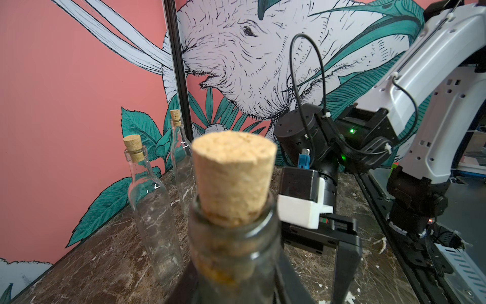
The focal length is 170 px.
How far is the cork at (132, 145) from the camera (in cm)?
23.9
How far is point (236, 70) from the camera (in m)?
0.696
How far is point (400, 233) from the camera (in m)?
0.394
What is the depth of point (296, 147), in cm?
21.5
